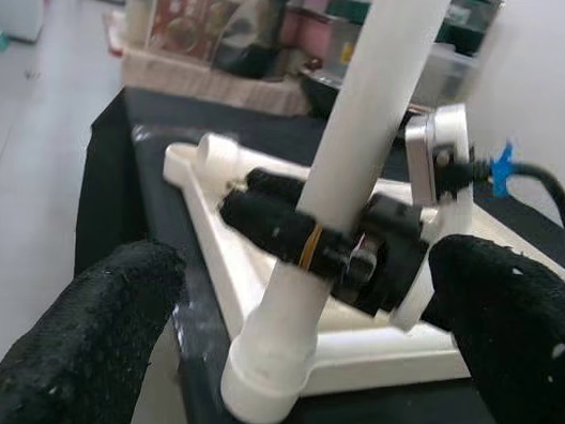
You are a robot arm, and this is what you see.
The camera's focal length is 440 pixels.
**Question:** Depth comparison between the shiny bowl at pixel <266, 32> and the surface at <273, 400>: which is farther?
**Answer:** The shiny bowl at pixel <266, 32>

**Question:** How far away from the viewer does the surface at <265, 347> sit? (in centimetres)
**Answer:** About 27.0 centimetres

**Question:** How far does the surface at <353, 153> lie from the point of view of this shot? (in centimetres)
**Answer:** About 21.6 centimetres

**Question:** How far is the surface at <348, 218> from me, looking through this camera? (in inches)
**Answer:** About 9.0 inches

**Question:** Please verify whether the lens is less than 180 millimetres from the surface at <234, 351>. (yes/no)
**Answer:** No

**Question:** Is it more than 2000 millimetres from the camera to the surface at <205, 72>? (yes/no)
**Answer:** No

